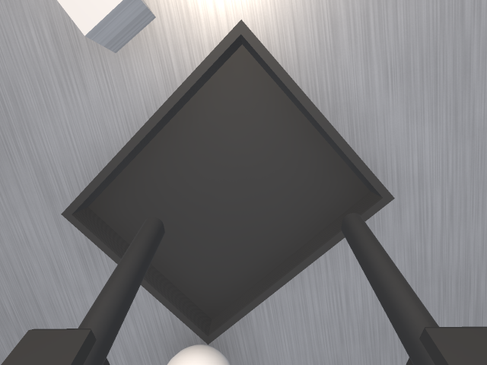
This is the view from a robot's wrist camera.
State the distance between the gripper fingertips and the tray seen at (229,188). I need it in cm. Answer: 3.4
Align with the block: left or right? Answer: left
how far ahead of the gripper tips is the block along its axis
I need it in cm. Answer: 3.4
Point (183,114) sideways from the fingers: how far, in cm? Positive means right. Answer: -4.5
lateral offset of point (358,185) from the gripper fingers, in cm? Count right as positive. Answer: +7.2
In which direction and by how much should the end effector translate sideways to align with point (361,97), in cm? Positive means right. Answer: +7.0
Looking at this wrist-camera photo, should the end effector go up or down to be pointed right at the block? Answer: up
